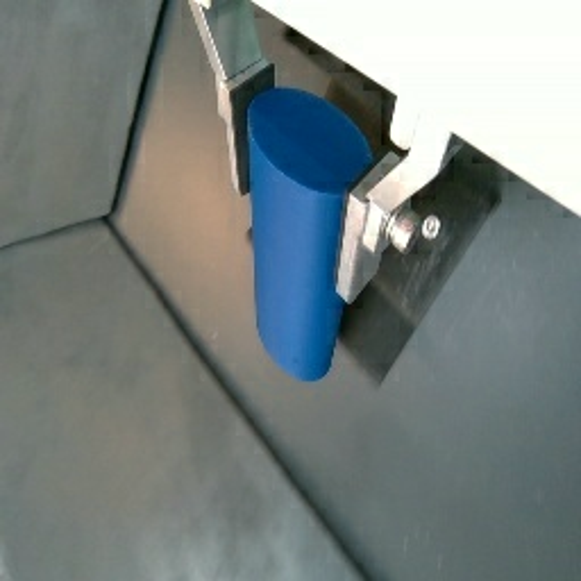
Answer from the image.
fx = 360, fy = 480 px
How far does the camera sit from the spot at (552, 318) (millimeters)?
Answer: I'd estimate 200 millimeters.
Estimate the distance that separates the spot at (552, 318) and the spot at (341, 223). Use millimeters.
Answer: It's about 157 millimeters.
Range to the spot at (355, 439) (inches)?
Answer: The depth is 10.8 inches.
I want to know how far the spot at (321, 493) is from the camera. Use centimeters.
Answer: It's roughly 29.9 centimeters from the lens.
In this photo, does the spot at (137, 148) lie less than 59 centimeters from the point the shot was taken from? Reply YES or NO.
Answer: YES.
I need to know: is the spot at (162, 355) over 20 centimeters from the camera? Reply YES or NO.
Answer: YES.
